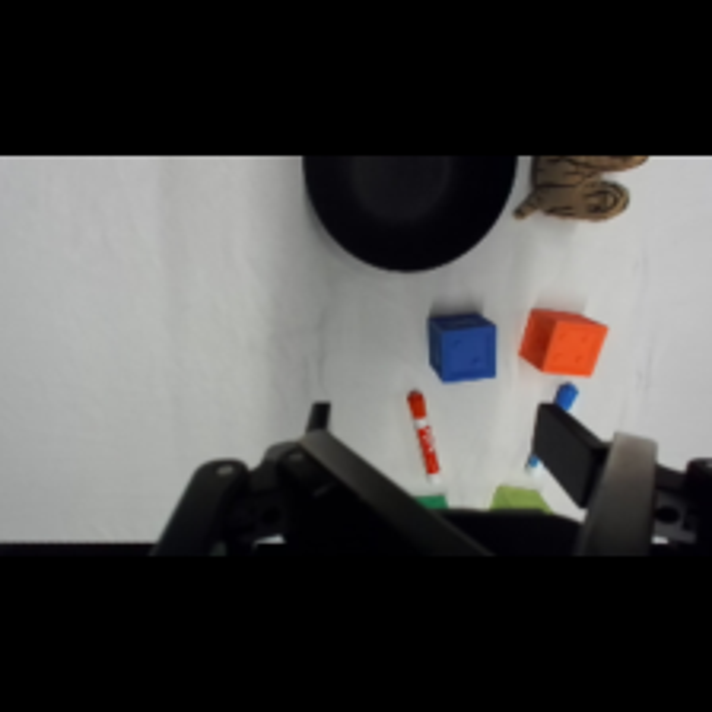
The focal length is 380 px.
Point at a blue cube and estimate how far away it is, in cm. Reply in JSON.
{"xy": [462, 351], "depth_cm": 37.6}
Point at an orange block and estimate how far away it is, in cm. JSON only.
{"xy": [554, 341], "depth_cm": 37.6}
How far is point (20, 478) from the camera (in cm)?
45.0
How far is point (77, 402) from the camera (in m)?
0.423
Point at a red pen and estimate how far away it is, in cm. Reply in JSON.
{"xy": [417, 402], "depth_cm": 44.2}
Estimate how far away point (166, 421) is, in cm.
43.9
